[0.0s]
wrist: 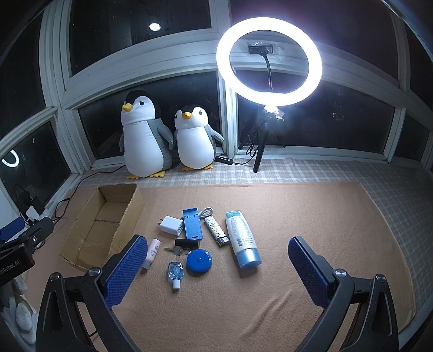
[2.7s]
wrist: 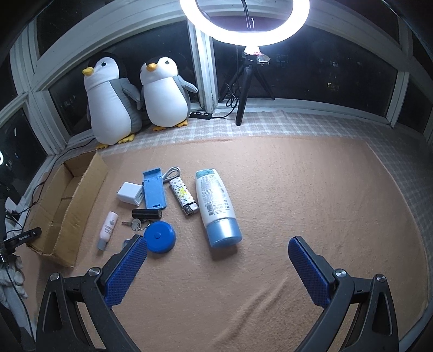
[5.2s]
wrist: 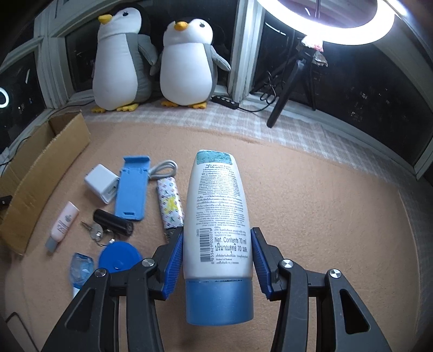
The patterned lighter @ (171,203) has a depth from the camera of 17 cm.
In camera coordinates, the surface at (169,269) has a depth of 7 cm.
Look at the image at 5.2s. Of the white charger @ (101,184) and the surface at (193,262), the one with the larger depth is the white charger @ (101,184).
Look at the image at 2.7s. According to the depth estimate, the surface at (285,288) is 17 cm from the camera.
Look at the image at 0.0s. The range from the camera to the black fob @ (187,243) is 33 cm.
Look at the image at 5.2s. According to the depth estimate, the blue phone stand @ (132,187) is 18 cm from the camera.
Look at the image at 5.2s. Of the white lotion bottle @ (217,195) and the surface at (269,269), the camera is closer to the surface at (269,269).
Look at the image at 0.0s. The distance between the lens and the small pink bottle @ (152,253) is 31 cm.
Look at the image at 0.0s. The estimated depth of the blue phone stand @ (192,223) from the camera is 37 cm.
